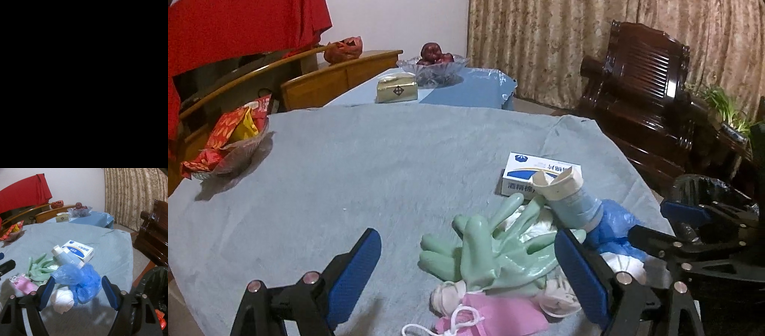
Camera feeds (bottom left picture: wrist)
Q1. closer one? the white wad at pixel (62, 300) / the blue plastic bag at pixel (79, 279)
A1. The white wad.

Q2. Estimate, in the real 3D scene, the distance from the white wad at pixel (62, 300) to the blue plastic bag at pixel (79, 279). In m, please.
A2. Around 0.050 m, point to point.

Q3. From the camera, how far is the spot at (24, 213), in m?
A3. The camera is 0.880 m from the spot at (24, 213).

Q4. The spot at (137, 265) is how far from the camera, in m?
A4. Approximately 0.837 m.

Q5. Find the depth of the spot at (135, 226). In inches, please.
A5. 66.2 in, roughly.

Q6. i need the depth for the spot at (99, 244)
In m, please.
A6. It's roughly 0.320 m from the lens.

